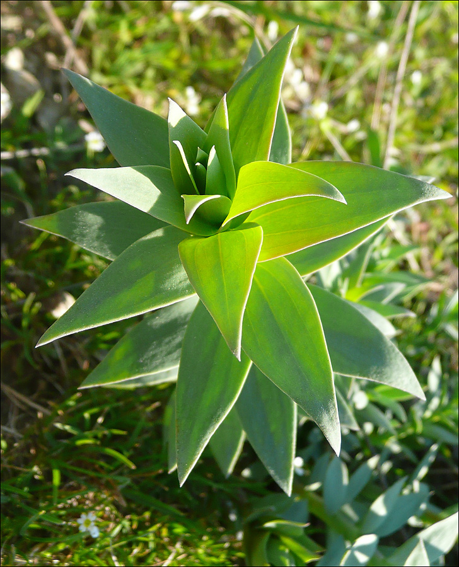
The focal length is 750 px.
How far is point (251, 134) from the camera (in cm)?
17.8
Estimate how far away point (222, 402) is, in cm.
18.1
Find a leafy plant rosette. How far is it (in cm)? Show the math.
Position in the image: (229, 269)
Edge pixels: (173, 102), (289, 492)
Size in the image = √((289 − 173)² + (492 − 102)²) = 407 px
Real size ≈ 9.7 cm
Distance = focal length × real size ÷ size in the image = 750 × 9.7 ÷ 407 = 17.9 cm
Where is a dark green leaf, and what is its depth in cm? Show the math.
Position in the image: (291, 343)
Edge pixels: (259, 264), (336, 451)
Size in the image = √((336 − 259)² + (451 − 264)²) = 202 px
Real size ≈ 4.7 cm
Distance = focal length × real size ÷ size in the image = 750 × 4.7 ÷ 202 = 17.5 cm
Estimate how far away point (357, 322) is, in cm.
19.3
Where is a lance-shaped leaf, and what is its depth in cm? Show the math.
Position in the image: (333, 216)
Edge pixels: (263, 229), (445, 191)
Size in the image = √((445 − 263)² + (229 − 191)²) = 186 px
Real size ≈ 4.3 cm
Distance = focal length × real size ÷ size in the image = 750 × 4.3 ÷ 186 = 17.3 cm
